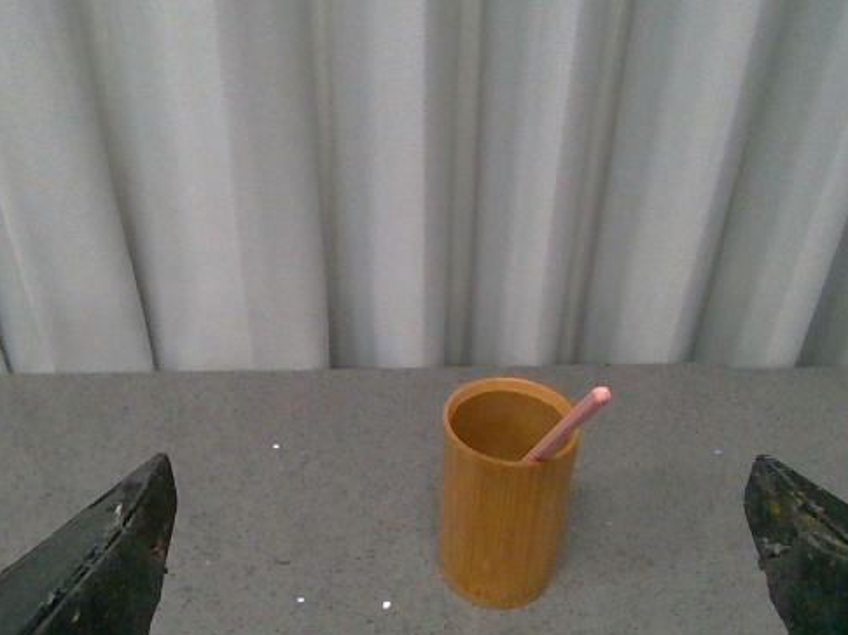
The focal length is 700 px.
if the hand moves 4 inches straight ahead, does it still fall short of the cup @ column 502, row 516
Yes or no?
Yes
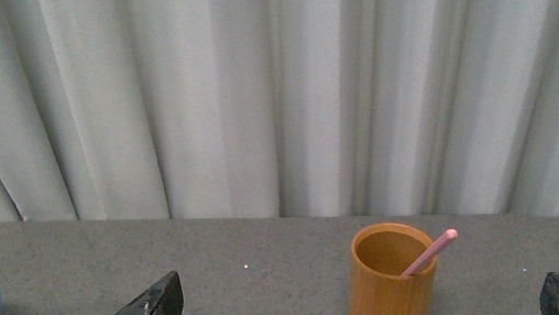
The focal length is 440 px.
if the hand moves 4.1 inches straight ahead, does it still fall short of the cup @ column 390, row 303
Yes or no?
Yes
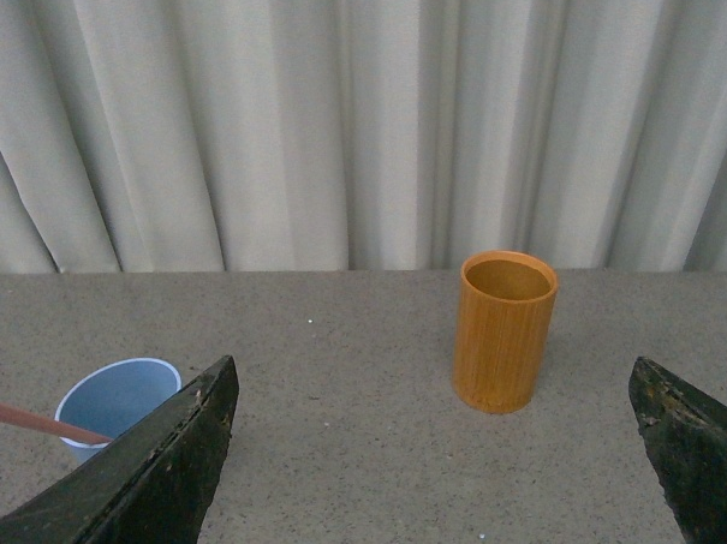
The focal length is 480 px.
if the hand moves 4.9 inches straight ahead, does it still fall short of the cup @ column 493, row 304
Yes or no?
Yes
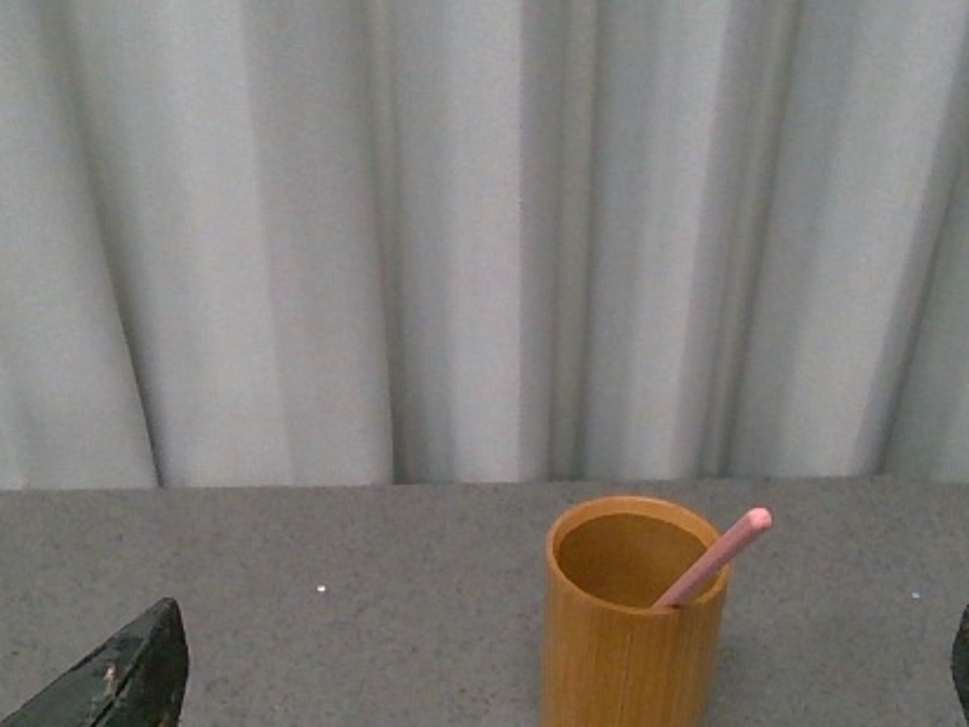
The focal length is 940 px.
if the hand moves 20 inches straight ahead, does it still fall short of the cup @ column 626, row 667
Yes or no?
No
